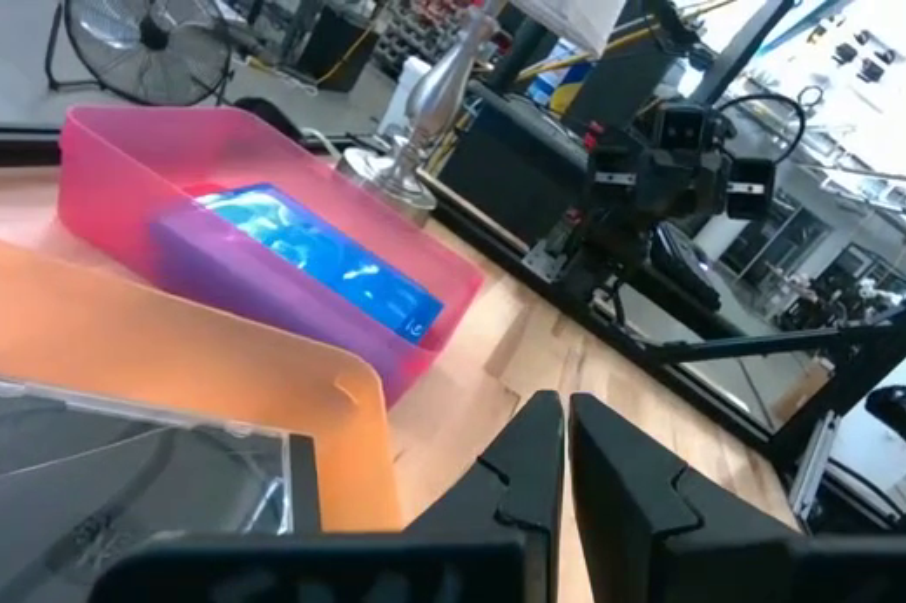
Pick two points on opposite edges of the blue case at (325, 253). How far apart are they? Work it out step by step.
Real size ≈ 17.2 cm
Edges: (229, 189), (431, 324)
Size in pixels = √((431 − 229)² + (324 − 189)²) = 243 px
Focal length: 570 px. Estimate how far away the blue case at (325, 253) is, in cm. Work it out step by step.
Depth = focal length × real size / size in pixels = 570 × 17.2 / 243 = 40.3 cm
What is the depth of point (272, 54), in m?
3.492
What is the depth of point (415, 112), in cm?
61.9
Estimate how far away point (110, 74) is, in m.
2.180
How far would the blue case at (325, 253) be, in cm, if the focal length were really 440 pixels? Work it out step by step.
Depth = focal length × real size / size in pixels = 440 × 17.2 / 243 = 31.1 cm
